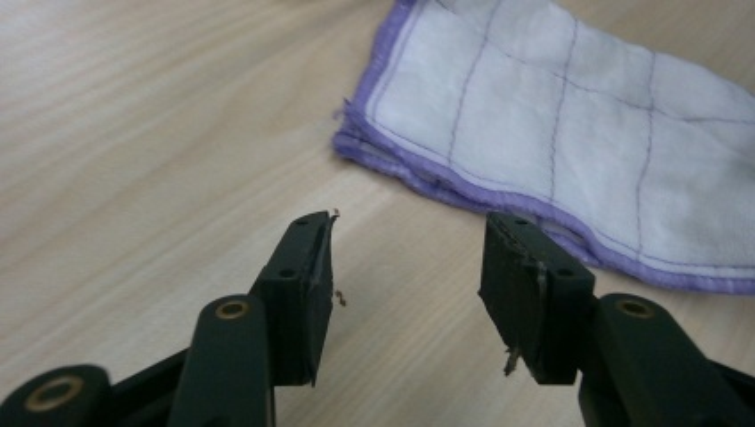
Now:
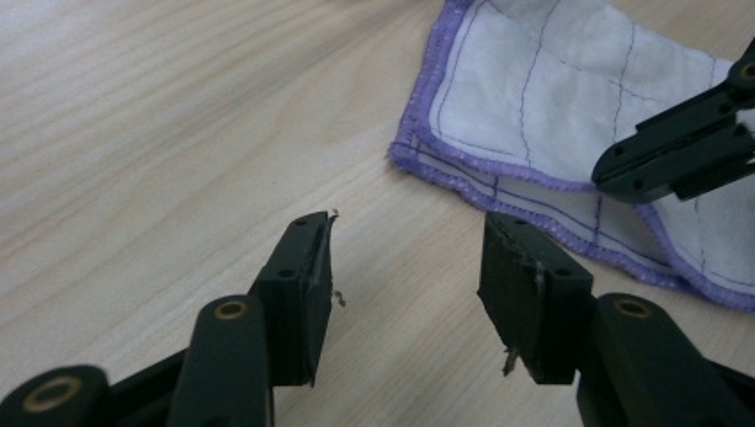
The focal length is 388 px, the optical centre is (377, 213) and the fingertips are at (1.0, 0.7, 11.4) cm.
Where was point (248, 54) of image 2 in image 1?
[197, 50]
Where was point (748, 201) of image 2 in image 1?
[687, 187]
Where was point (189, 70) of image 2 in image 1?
[137, 65]
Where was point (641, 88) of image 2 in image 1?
[584, 79]
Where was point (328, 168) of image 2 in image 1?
[271, 157]
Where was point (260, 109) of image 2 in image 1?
[206, 102]
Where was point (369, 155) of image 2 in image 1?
[312, 144]
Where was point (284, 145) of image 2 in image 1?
[228, 135]
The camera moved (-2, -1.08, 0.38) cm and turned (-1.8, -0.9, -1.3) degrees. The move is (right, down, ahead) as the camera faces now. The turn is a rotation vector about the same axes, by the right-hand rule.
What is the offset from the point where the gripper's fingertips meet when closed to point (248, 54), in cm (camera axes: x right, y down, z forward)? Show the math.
In image 1: (197, 50)
Lens distortion: small
With the camera's turn undone = (197, 50) rotated by (1.8, 0.9, 1.3) degrees = (206, 33)
Shift in x = 206 - 248 = -42 px
Pixels from centre = 206 - 377 = -171 px
Depth = (focal length · move right - pixels from centre · move ahead) / shift = (388 · (-2) - (-171) · 0.38) / (-42) = (-776 - (-64.98)) / (-42) = -711.02 / (-42) = 16.9 cm
Right of the camera = (x - centre x) · depth / focal length = (248 - 377) · 16.9 / 388 = -5.6 cm
Down from the camera = (y - centre y) · depth / focal length = (54 - 213) · 16.9 / 388 = -6.9 cm
From the fingertips = (right, down, depth) - fingertips = (-5.6, -6.9, 16.9) - (1.0, 0.7, 11.4) = (-6.6, -7.6, 5.5) cm
Between the fingers? no
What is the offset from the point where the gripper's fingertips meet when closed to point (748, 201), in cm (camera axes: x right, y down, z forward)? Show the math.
In image 1: (687, 187)
Lens distortion: small
With the camera's turn undone = (687, 187) rotated by (1.8, 0.9, 1.3) degrees = (699, 182)
Shift in x = 699 - 748 = -49 px
Pixels from centre = 699 - 377 = 322 px
Depth = (focal length · move right - pixels from centre · move ahead) / shift = (388 · (-2) - 322 · 0.38) / (-49) = (-776 - 122.36) / (-49) = -898.36 / (-49) = 18.3 cm
Right of the camera ≈ 17.7 cm
Down from the camera ≈ -0.6 cm
From the fingertips = (right, down, depth) - fingertips = (17.7, -0.6, 18.3) - (1.0, 0.7, 11.4) = (16.7, -1.3, 6.9) cm
Between the fingers? no
